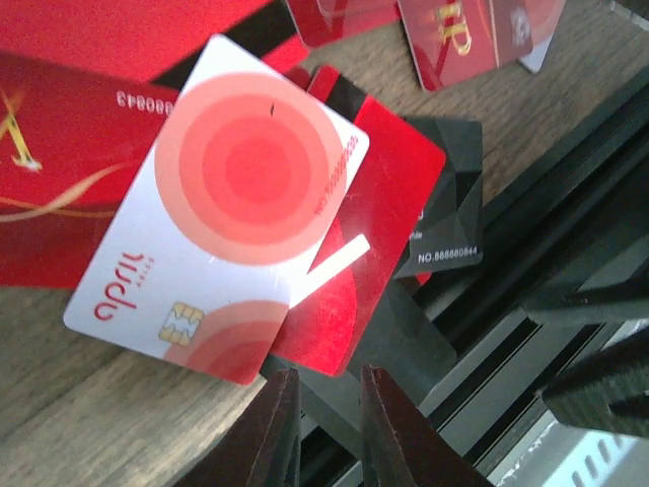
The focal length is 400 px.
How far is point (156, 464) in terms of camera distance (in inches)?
4.57

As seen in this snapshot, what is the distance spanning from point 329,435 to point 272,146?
0.327 feet

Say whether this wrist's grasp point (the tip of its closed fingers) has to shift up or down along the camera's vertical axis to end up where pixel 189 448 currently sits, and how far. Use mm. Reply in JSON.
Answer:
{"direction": "down", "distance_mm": 27}

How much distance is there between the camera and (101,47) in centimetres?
9.6

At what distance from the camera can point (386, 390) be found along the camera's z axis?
3.08 inches

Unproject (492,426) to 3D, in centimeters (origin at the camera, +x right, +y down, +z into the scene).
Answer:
(7.1, 7.8, 17.1)

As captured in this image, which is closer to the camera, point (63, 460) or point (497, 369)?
point (63, 460)

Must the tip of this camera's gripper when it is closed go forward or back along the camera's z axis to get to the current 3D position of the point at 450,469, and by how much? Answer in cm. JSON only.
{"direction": "back", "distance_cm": 4.2}

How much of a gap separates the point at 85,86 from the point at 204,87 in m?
0.028

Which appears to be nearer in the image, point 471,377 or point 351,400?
point 351,400

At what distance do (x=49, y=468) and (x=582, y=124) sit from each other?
0.742 ft

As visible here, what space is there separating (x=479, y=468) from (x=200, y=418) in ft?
0.406

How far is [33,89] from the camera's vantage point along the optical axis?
3.59 inches

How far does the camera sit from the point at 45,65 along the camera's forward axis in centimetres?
9.1

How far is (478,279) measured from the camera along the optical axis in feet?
0.520

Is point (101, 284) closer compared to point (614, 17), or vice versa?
point (101, 284)

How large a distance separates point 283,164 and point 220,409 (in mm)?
77

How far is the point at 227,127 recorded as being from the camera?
10.9 centimetres

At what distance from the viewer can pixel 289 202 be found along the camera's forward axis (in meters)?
0.118

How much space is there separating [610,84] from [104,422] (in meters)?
0.232

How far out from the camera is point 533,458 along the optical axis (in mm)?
181

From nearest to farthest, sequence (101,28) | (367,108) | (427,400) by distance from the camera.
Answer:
(101,28)
(367,108)
(427,400)

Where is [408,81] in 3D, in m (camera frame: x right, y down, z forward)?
(0.027, -0.055, 0.133)

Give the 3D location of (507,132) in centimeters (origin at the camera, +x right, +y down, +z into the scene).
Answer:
(7.0, -4.5, 15.4)

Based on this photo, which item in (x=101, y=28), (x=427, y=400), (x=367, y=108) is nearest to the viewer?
(x=101, y=28)

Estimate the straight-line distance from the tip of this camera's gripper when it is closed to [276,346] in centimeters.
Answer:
3.3

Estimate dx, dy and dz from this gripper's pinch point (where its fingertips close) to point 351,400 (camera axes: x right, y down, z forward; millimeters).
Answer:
(7, 19, 43)
